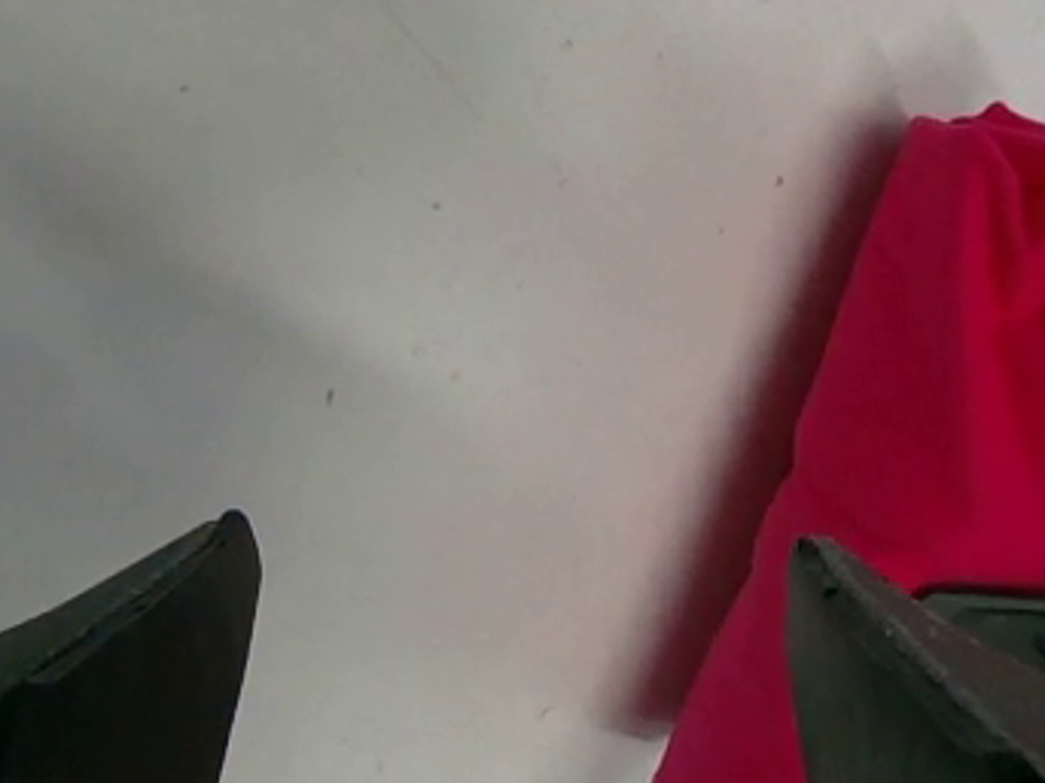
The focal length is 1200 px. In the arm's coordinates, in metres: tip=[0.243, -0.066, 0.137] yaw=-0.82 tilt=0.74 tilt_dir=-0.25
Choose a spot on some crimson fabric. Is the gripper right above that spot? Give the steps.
Crimson fabric: pixel (1028, 297)
Spot straight below the gripper: (148, 247)
Offset right in the image ≈ 0.191 m
Offset up in the image ≈ -0.031 m
Image right, in the arm's axes = (cos(yaw), sin(yaw)) = (cos(-0.82), sin(-0.82)) = (0.682, -0.731)
Image up, in the arm's axes = (-sin(yaw), cos(yaw)) = (0.731, 0.682)
Move = offset right · image right + offset up · image up = 0.191 · (0.682, -0.731) + (-0.031) · (0.731, 0.682) = (0.108, -0.161) m
Target = tip + move = (0.243, -0.066) + (0.108, -0.161) = (0.351, -0.227) m
Distance to move = √(0.108² + (-0.161)²) = 0.194 m
Lined up (within 0.02 m)? 0.194 ≥ 0.02, so no
